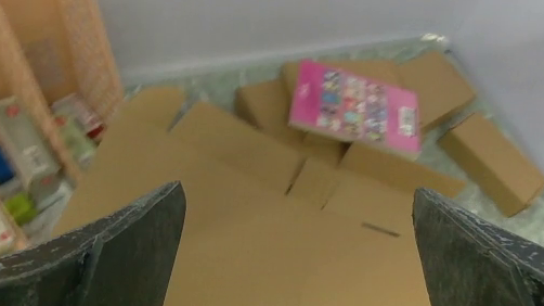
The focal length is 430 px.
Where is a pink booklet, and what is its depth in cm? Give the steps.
Pixel: (339, 104)
Endpoints: (295, 91), (417, 126)
Apparent size = √((417 - 295)² + (126 - 91)²) = 127 px
True size ≈ 19.7 cm
Distance = focal length × true size / apparent size = 430 × 19.7 / 127 = 66.7 cm
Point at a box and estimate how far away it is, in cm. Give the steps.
Pixel: (400, 174)
Endpoints: (346, 155), (457, 193)
Apparent size = √((457 - 346)² + (193 - 155)²) = 117 px
True size ≈ 17.5 cm
Distance = focal length × true size / apparent size = 430 × 17.5 / 117 = 64.3 cm
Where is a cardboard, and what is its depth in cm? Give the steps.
Pixel: (508, 177)
Endpoints: (458, 124), (532, 203)
Apparent size = √((532 - 458)² + (203 - 124)²) = 108 px
True size ≈ 17.7 cm
Distance = focal length × true size / apparent size = 430 × 17.7 / 108 = 70.5 cm
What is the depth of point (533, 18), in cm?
81.3
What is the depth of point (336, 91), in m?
0.650
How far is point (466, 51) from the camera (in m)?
0.967
